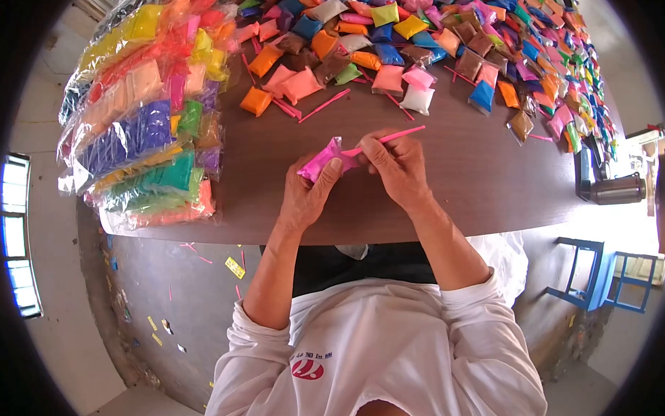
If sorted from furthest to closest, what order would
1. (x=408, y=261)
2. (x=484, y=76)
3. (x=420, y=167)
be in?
(x=408, y=261) > (x=484, y=76) > (x=420, y=167)

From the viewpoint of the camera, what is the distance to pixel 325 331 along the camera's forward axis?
1.063 feet

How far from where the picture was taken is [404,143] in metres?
0.24

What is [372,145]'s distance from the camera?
250 millimetres

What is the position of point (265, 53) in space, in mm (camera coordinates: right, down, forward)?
(-133, -297, 334)

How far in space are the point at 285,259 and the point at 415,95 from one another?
1.079 feet

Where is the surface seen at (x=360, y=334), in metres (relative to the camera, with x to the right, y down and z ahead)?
(0.037, 0.175, 0.265)

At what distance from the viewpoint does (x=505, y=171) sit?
0.32 m

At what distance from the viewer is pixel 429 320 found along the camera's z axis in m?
0.28

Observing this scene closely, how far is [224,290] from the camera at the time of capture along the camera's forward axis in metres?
1.05

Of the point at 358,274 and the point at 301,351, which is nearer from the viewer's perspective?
the point at 301,351

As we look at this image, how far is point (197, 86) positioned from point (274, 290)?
349 mm

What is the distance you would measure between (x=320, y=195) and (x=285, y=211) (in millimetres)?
59

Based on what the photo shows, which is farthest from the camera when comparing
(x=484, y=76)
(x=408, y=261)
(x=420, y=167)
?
(x=408, y=261)

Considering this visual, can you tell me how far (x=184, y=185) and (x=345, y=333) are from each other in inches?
12.43

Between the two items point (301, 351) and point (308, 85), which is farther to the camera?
point (308, 85)

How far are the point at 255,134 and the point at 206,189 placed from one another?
0.434 feet

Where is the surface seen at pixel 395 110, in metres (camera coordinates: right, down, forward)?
(0.107, -0.165, 0.335)

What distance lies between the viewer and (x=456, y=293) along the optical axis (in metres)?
0.29

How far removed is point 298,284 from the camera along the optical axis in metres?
0.45

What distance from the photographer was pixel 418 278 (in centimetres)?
43.8

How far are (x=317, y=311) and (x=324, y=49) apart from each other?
47.9 cm
